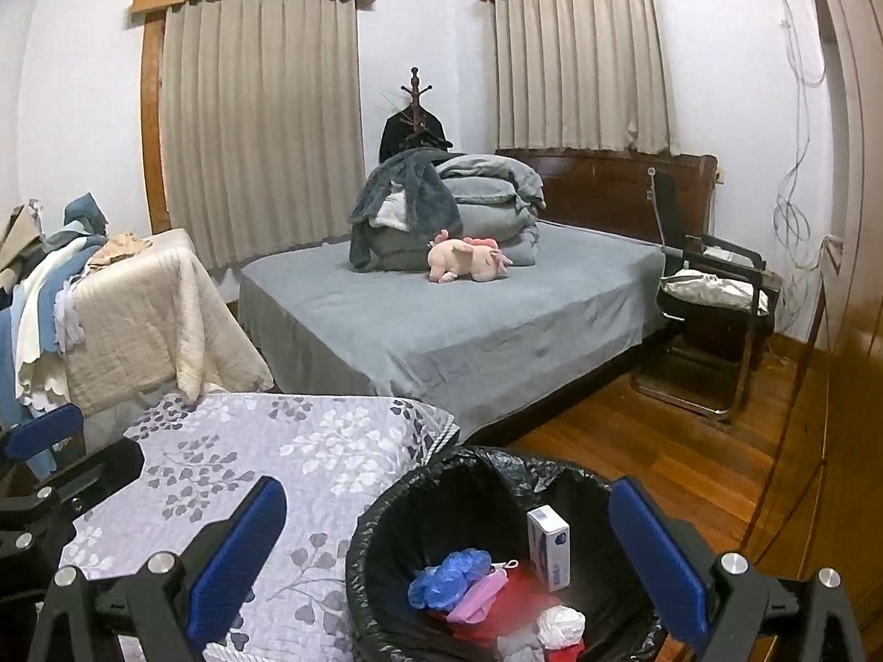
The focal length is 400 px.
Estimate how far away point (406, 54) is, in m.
2.451
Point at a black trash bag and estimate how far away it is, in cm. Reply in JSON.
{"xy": [473, 497], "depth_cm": 48.6}
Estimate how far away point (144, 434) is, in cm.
59.4
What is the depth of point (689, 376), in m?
1.580
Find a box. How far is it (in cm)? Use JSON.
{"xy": [549, 533], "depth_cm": 41.7}
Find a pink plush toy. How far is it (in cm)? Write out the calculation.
Pixel: (452, 258)
Edges: (428, 253), (507, 269)
Size in the image = sqrt((507 - 428)^2 + (269 - 253)^2) = 81 px
True size ≈ 29.8 cm
Depth = focal length * true size / size in the image = 400 * 29.8 / 81 = 147.2 cm
